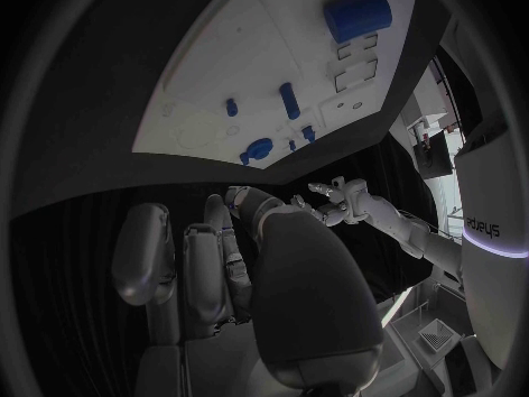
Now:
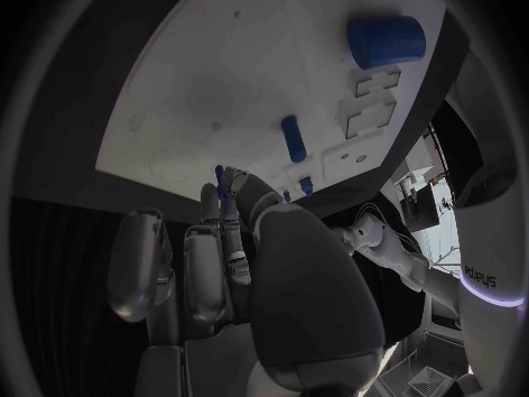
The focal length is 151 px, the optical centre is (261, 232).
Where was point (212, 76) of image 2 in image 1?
[225, 70]
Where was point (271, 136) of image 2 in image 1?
[273, 99]
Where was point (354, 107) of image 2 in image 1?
[339, 67]
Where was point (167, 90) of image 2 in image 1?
[194, 85]
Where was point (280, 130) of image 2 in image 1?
[279, 95]
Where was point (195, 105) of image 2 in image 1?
[214, 91]
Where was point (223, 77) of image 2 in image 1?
[233, 69]
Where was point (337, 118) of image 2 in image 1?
[328, 76]
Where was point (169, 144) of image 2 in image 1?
[193, 120]
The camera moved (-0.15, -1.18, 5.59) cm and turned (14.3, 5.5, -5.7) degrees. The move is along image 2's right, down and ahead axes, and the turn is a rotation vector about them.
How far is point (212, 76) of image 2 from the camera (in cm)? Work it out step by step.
Match in image 1: (225, 70)
Lens distortion: too large to triangulate
Depth: about 7.8 cm
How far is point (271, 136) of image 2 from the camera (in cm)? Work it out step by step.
Match in image 1: (273, 99)
Lens distortion: too large to triangulate
Depth: about 15.2 cm
